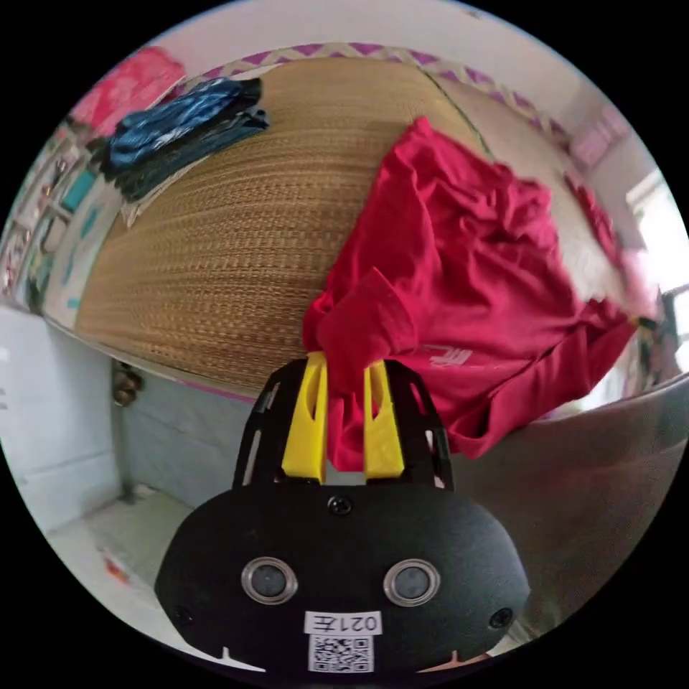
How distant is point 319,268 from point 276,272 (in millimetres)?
51

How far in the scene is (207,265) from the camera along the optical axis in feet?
0.73

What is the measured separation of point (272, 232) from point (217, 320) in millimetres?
133

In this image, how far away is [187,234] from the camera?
0.23 metres

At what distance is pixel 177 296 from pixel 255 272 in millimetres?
126

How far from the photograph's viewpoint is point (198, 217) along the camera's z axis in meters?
0.23

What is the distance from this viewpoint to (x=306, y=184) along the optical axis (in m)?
0.24

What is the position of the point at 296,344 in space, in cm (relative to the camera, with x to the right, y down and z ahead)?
(-5.7, -0.8, 21.6)

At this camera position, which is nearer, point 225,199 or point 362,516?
point 362,516

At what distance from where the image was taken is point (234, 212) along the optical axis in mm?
230

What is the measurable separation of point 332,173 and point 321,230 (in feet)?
0.40

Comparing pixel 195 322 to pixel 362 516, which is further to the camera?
pixel 195 322

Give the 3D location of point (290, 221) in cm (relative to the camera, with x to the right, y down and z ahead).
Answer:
(-7.7, -17.3, 23.0)

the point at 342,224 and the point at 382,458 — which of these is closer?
the point at 382,458

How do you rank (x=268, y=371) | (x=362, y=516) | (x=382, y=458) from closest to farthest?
(x=362, y=516) < (x=382, y=458) < (x=268, y=371)

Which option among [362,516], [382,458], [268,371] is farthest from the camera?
[268,371]

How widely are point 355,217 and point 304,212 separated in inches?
2.73

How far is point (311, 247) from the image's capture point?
0.23 m

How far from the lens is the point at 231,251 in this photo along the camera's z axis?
0.22 m

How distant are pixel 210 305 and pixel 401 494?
0.890 ft

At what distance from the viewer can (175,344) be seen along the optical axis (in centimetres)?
21.0

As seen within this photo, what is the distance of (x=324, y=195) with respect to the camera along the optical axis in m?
0.24

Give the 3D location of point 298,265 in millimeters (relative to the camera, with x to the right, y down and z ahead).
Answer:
(-59, -104, 225)
